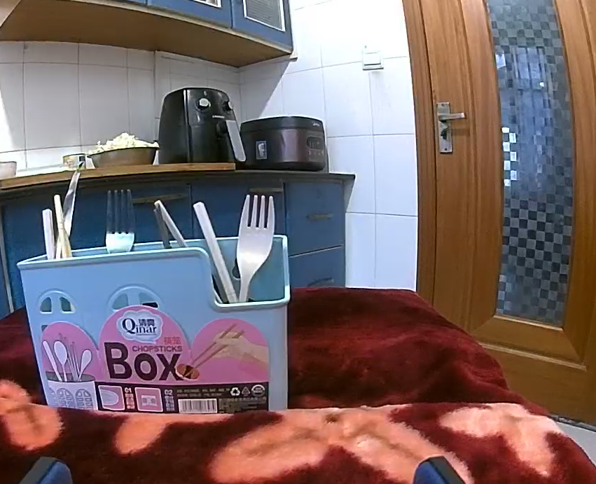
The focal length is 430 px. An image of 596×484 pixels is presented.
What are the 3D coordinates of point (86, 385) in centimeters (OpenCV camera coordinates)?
(-14.6, 9.5, 25.9)

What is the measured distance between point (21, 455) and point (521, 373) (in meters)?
1.509

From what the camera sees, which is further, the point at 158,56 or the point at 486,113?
the point at 158,56

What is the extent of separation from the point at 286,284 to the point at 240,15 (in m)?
1.416

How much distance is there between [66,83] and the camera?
119.0cm

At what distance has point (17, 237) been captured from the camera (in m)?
0.657

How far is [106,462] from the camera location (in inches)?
7.57

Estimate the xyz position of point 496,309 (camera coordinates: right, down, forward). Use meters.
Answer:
(0.696, 0.199, 1.374)

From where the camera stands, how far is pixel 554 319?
1.262m

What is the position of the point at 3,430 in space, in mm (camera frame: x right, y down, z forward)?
(-192, 114, 211)

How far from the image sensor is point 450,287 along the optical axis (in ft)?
4.774

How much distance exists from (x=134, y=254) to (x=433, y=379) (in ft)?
0.786

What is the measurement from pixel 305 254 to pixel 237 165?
1.212 feet

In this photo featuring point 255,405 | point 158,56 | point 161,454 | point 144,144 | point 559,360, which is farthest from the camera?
point 158,56

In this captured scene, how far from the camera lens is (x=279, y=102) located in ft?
5.766

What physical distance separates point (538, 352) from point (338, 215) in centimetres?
87.0

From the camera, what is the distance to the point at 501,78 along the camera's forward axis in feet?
4.167

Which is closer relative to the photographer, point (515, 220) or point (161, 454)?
point (161, 454)

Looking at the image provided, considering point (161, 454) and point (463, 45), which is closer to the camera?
point (161, 454)

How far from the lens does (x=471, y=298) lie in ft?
4.652

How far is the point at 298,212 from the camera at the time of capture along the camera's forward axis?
1385 mm

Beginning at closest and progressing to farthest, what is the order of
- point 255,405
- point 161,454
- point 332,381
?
point 161,454 < point 255,405 < point 332,381

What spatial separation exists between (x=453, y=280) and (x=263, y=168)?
764mm
